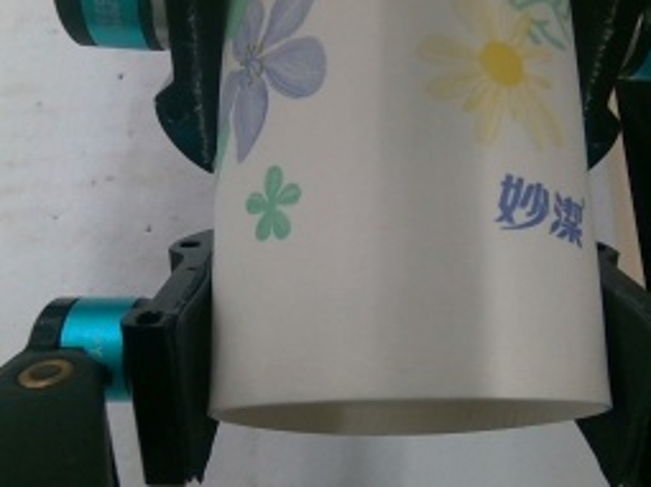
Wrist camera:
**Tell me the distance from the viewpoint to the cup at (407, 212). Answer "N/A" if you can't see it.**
5.7 cm.

